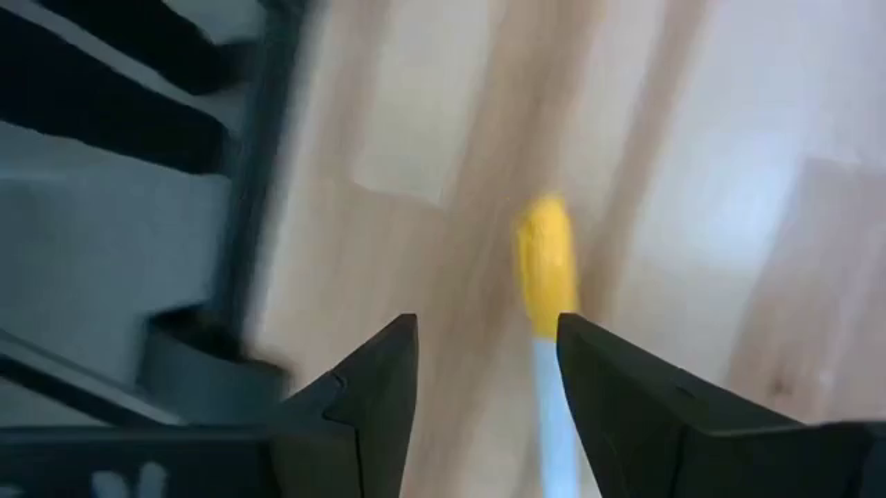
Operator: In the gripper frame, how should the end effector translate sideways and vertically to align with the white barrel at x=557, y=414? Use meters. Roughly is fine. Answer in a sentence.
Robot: The gripper should go 0.02 m right and 0.03 m down.
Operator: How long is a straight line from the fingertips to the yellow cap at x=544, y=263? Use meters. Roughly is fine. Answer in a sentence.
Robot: The yellow cap at x=544, y=263 is 0.03 m away.
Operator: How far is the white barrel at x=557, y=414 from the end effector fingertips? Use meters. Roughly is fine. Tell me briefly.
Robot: 0.04 m in a straight line.
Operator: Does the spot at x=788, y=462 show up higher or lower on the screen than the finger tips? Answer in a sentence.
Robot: The spot at x=788, y=462 is lower in the picture.
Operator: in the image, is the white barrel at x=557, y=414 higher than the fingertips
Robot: No.
